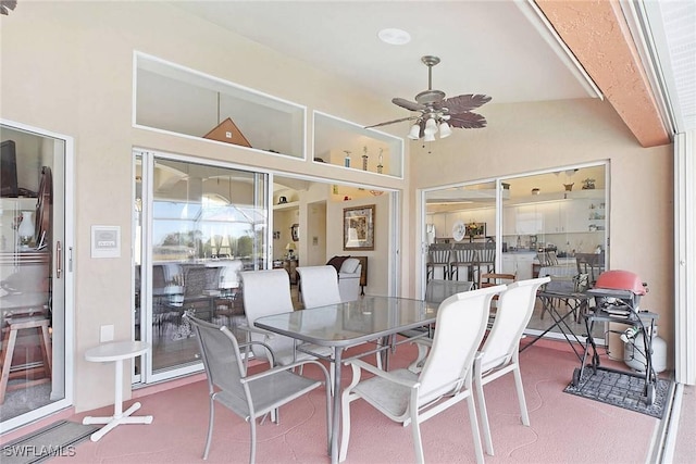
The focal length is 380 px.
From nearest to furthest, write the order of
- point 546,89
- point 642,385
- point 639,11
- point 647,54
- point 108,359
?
point 639,11
point 647,54
point 108,359
point 642,385
point 546,89

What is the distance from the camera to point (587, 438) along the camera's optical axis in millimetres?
2410

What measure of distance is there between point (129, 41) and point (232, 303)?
2.49 metres

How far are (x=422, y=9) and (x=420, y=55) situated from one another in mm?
735

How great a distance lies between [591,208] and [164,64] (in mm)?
4510

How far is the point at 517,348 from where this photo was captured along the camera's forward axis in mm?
2627

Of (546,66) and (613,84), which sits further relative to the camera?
(546,66)

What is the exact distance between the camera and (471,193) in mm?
5301

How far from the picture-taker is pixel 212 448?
2.29 m

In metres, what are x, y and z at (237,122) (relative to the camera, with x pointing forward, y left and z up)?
(3.91, 1.13, 1.12)

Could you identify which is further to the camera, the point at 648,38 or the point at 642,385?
the point at 642,385

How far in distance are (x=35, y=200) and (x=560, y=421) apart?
13.2 feet

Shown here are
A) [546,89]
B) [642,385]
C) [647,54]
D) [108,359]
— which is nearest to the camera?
[647,54]

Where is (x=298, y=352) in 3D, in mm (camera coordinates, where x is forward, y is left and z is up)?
(2850, 368, -898)

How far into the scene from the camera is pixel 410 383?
5.84 feet

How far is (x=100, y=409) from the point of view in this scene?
112 inches

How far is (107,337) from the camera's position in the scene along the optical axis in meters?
2.90

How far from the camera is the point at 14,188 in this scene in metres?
2.69

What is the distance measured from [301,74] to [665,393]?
4505 millimetres

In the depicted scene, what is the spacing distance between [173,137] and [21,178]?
1.10 metres

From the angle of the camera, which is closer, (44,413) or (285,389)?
(285,389)

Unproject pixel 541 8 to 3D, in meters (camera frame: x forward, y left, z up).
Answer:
(1.63, -0.82, 0.95)

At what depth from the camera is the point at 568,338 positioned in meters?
4.07
